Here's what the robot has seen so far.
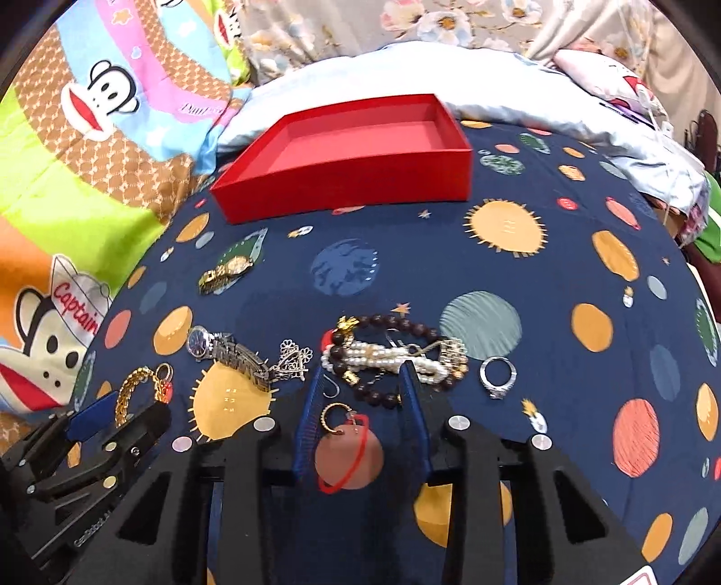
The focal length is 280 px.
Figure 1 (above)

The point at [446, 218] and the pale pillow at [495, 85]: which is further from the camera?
I'd go with the pale pillow at [495, 85].
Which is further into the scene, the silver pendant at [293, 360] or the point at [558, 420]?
The silver pendant at [293, 360].
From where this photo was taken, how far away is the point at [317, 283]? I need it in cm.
19.5 cm or so.
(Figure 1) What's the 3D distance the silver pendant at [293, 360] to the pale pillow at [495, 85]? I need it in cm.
roughly 64.9 cm
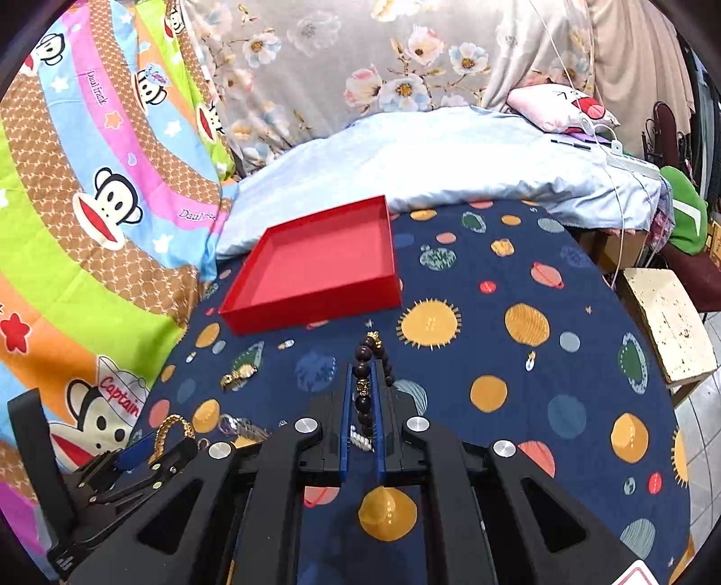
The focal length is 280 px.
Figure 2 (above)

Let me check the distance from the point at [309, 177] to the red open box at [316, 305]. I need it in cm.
My estimate is 55.9 cm.
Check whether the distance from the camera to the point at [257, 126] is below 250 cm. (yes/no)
Yes
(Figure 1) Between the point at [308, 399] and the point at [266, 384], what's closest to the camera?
The point at [308, 399] is closest.
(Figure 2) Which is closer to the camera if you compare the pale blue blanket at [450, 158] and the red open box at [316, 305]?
It looks like the red open box is nearer.
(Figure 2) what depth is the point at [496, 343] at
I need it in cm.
I'd say 25.4 cm.
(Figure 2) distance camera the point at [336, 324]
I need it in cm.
33.7 cm or so.
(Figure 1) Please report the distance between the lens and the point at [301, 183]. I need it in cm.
Roughly 22.1 cm from the viewpoint.
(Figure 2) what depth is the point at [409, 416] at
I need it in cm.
8.5 cm, roughly.
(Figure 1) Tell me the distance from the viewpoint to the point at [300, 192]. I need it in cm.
Around 22.9 cm.
